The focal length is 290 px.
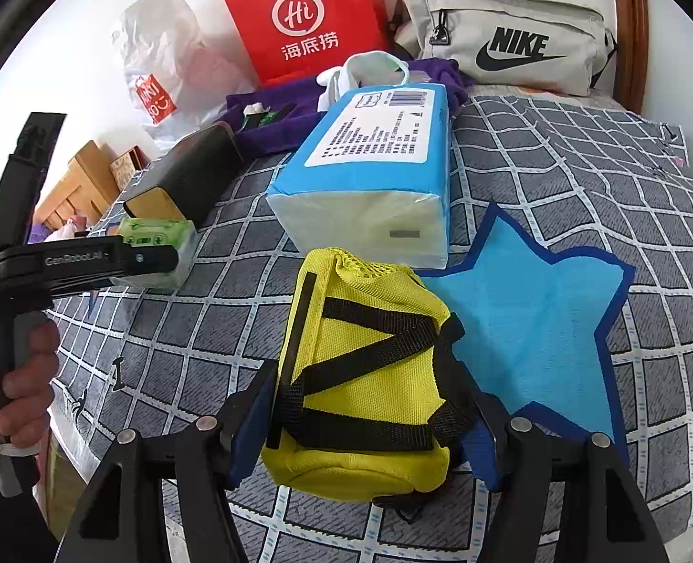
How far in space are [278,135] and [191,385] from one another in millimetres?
248

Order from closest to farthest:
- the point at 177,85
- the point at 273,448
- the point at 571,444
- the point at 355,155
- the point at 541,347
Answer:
the point at 571,444 → the point at 273,448 → the point at 541,347 → the point at 355,155 → the point at 177,85

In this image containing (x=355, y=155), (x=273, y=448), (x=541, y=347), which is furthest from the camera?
(x=355, y=155)

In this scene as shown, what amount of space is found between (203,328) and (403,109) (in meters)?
0.193

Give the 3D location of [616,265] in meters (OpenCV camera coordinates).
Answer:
(0.149, -0.010, 0.112)

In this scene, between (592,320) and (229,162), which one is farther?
(229,162)

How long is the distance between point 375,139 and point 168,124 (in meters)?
0.489

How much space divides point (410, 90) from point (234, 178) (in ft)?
0.657

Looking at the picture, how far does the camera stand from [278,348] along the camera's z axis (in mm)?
150

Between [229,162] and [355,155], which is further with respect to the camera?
[229,162]

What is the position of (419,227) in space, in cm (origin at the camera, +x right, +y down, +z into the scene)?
(3.4, -2.5, 13.4)

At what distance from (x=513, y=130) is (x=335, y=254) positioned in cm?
23.2

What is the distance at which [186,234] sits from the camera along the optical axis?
0.662 ft

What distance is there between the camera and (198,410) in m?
0.141

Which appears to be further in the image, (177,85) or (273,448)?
(177,85)

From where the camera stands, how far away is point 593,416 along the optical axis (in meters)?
0.083

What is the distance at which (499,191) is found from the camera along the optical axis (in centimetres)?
18.0

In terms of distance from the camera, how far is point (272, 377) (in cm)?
10.0

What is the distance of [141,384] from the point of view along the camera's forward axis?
0.162 metres

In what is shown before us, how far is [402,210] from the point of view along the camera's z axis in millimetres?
129

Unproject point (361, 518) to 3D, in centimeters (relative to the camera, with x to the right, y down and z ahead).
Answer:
(0.4, 9.5, 9.0)

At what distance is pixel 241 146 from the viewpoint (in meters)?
0.290

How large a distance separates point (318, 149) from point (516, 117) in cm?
23.4
